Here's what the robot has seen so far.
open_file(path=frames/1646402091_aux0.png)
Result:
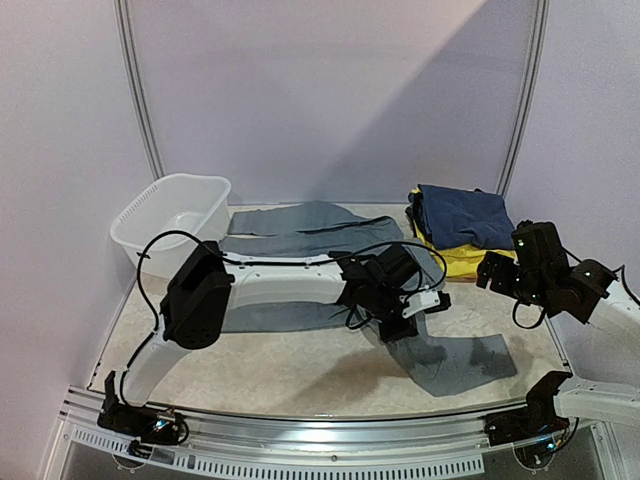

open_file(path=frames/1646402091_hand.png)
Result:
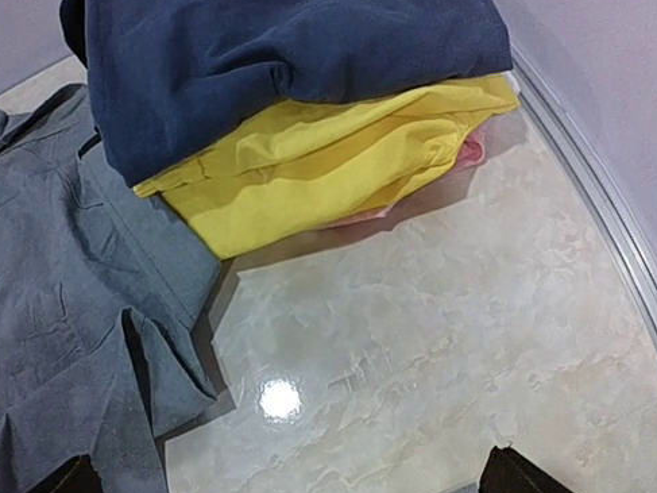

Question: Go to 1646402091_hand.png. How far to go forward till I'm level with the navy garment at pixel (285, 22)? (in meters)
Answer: 0.231 m

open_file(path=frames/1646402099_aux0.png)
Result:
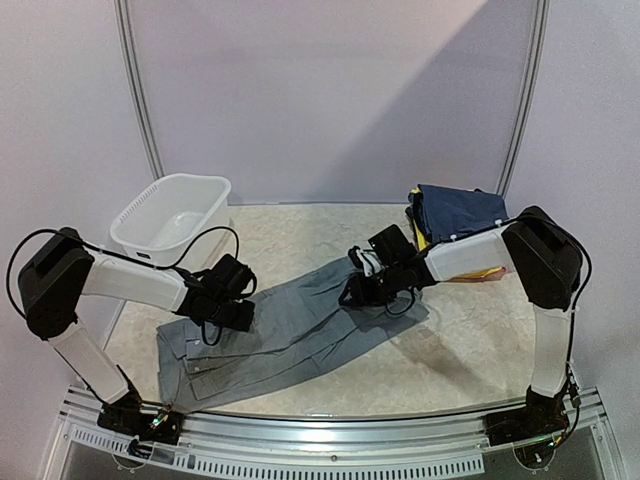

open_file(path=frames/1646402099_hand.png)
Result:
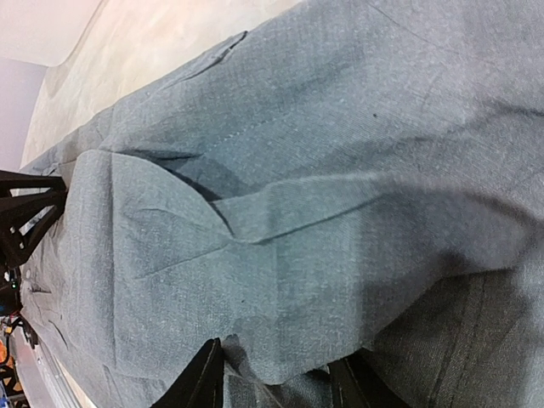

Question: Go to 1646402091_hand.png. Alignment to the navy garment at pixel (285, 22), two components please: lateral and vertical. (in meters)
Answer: left 0.001 m, then up 0.105 m

